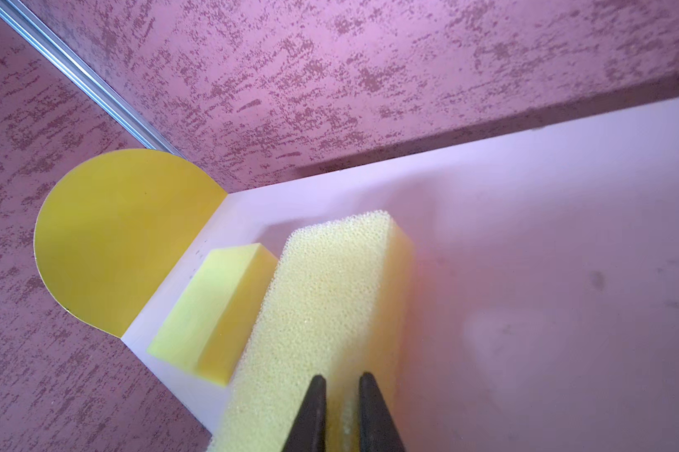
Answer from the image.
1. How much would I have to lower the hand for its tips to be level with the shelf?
3.3 cm
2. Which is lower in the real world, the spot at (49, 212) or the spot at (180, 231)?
the spot at (180, 231)
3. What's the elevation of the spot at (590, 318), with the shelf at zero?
0.0 cm
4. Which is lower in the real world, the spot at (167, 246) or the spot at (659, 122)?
the spot at (659, 122)
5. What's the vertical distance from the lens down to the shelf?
11.8 cm
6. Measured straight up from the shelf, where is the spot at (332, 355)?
2.9 cm
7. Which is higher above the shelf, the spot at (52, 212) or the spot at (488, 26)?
the spot at (52, 212)
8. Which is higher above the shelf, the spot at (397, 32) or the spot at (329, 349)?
the spot at (397, 32)
